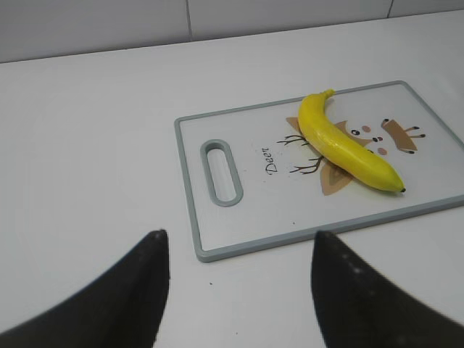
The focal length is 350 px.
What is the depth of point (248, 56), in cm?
63.3
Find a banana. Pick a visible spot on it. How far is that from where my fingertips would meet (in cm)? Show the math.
Where the fingertips would meet: pixel (240, 259), depth ≈ 12.0 cm
Banana: pixel (346, 143), depth ≈ 43.1 cm
Forward = object depth − fingertip depth = 43.1 − 12.0 = 31.1 cm
Right of the fingertips ≈ 13.3 cm
Down from the fingertips ≈ -5.5 cm
Total distance = √(forward² + right² + down²) = √(31.1² + 13.3² + (-5.5)²) = 34.3 cm
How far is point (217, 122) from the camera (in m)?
0.516
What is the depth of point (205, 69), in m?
0.612
